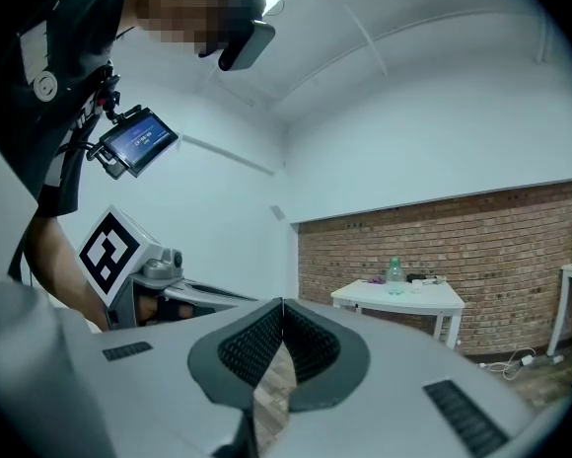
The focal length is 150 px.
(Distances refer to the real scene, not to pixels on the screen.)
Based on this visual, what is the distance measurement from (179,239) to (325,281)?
1614 millimetres

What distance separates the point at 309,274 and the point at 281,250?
1.587 feet

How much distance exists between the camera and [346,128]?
1.492 metres

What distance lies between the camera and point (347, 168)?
4.830 ft

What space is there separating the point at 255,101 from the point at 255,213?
1.763m

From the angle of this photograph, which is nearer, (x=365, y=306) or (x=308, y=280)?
(x=365, y=306)

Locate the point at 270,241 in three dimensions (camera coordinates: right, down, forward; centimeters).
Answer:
(-19.9, 16.2, 191.9)

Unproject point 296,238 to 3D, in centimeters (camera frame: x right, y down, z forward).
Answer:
(14.5, 13.2, 205.4)

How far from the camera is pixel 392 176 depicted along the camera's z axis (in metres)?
1.148

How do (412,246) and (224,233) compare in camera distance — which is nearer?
(412,246)

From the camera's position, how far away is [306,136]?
1.926 metres

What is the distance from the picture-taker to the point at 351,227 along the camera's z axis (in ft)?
5.044

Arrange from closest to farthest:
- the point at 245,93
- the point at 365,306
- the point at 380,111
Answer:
the point at 365,306 → the point at 380,111 → the point at 245,93

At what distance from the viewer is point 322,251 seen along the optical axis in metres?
1.759

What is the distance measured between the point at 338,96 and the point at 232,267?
8.524ft

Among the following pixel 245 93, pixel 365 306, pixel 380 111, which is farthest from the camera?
pixel 245 93

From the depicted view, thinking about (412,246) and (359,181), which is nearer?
(412,246)

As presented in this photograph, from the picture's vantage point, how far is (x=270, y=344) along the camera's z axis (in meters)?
0.083

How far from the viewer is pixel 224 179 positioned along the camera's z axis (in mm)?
1517

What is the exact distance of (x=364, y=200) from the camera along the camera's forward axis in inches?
52.21

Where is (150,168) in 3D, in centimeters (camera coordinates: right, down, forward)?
(-122.1, -54.7, 98.9)

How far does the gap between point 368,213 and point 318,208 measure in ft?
1.830

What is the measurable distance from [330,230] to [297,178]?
85.5 centimetres
